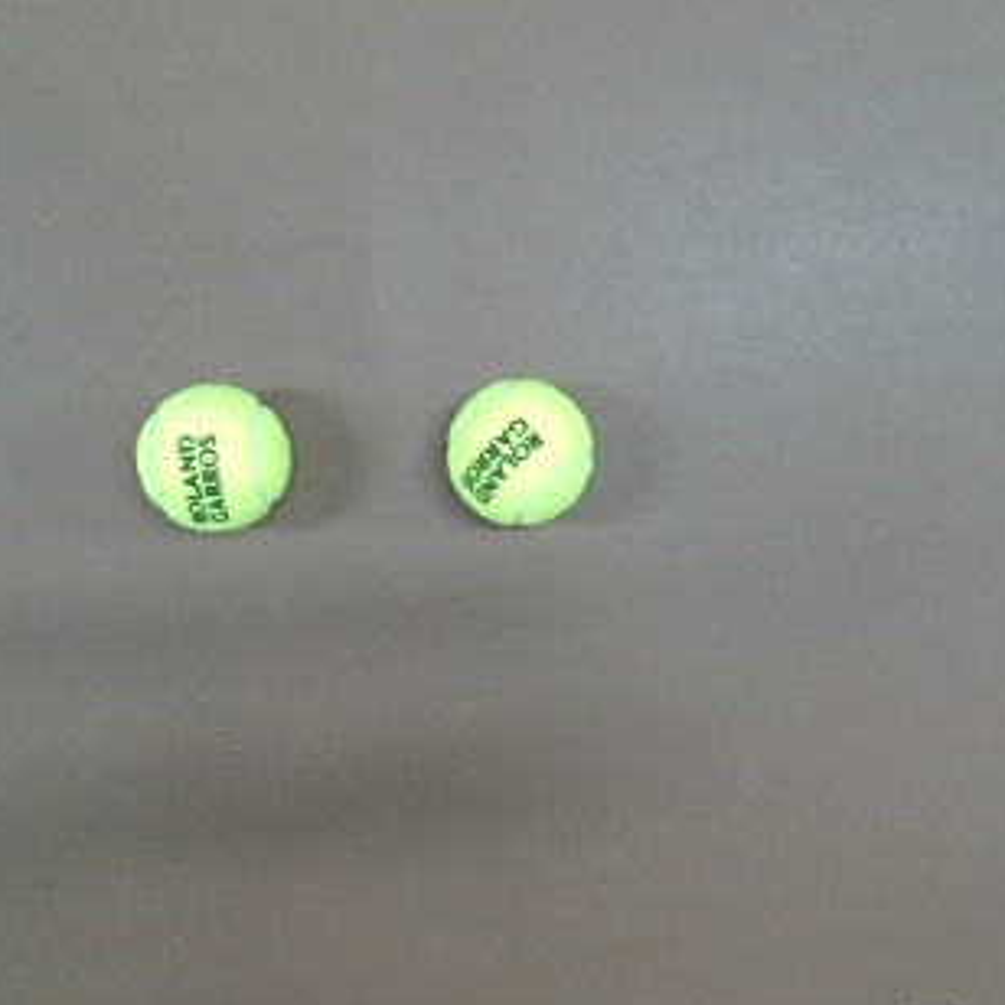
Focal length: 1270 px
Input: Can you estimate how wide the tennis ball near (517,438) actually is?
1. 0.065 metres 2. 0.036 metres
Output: 1. 0.065 metres
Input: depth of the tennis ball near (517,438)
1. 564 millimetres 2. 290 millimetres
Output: 1. 564 millimetres
